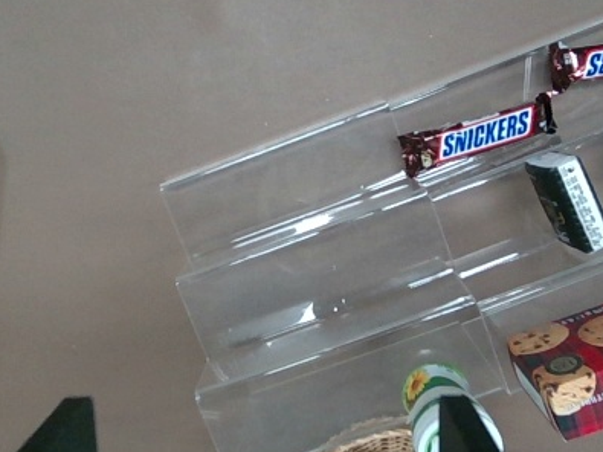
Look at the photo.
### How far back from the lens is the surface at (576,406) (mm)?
Approx. 387 mm

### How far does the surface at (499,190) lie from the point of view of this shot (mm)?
Approx. 572 mm

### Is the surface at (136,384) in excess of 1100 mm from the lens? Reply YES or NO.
NO

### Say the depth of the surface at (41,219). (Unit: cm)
Approx. 58.8 cm

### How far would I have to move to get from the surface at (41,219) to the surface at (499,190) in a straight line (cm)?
Approx. 43.9 cm

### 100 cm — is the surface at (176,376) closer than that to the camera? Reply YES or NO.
YES

